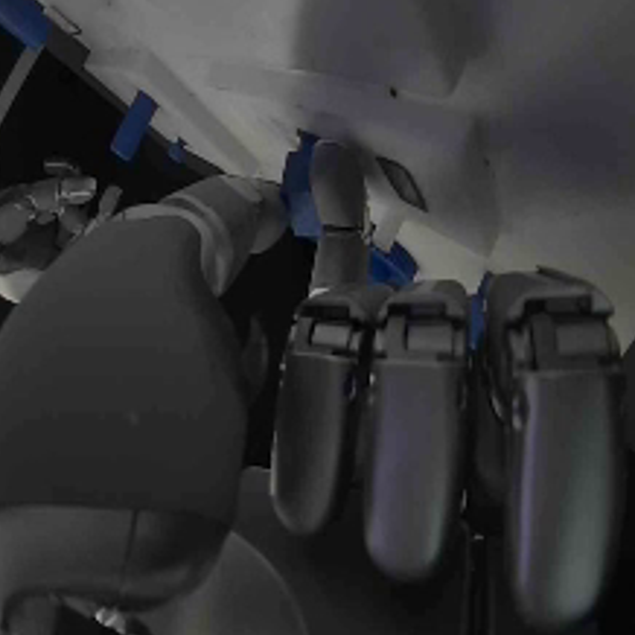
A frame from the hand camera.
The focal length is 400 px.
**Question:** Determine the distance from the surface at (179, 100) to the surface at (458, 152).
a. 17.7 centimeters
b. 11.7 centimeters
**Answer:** a

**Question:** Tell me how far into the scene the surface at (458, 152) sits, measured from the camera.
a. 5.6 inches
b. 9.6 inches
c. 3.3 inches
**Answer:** c

